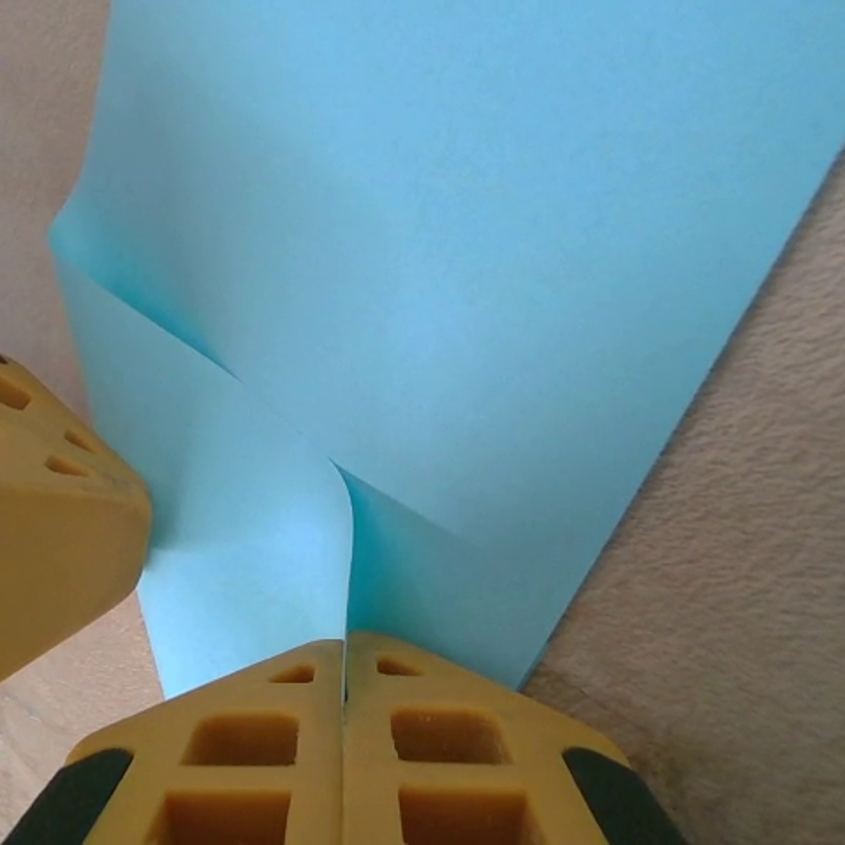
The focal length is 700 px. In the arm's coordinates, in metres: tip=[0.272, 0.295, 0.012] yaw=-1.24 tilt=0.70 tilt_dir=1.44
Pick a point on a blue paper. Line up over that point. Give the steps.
Blue paper: at (416, 264)
Spot straight below the gripper: (358, 662)
Error right in the image ≈ 0.009 m
Error up in the image ≈ 0.053 m
Image right, in the arm's axes = (cos(yaw), sin(yaw)) = (cos(-1.24), sin(-1.24)) = (0.325, -0.946)
Image up, in the arm's axes = (-sin(yaw), cos(yaw)) = (0.946, 0.325)
Move = error right * image right + error up * image up = 0.009 * (0.325, -0.946) + 0.053 * (0.946, 0.325) = (0.053, 0.009) m
Goal = tip + move = (0.272, 0.295) + (0.053, 0.009) = (0.325, 0.304) m
Distance to move = sqrt(0.053^2 + 0.009^2) = 0.054 m
Lined up before the move (within 0.02 m)? 0.054 >= 0.02, so no
